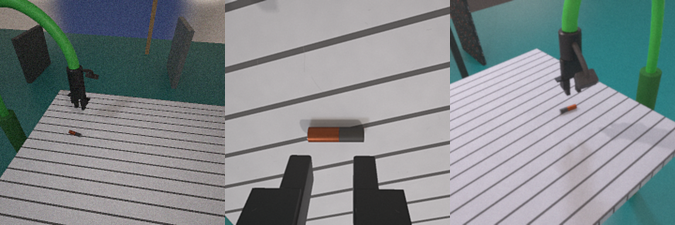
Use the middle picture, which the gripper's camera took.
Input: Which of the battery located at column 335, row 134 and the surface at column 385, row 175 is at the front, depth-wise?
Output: The battery located at column 335, row 134
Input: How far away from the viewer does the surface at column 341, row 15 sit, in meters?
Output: 0.211 m
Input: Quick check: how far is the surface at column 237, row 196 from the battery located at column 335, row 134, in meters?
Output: 0.197 m
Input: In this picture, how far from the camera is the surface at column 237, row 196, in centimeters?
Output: 35.1 cm
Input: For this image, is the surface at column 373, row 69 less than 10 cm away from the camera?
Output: No
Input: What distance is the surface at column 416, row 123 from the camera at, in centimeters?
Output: 27.0 cm
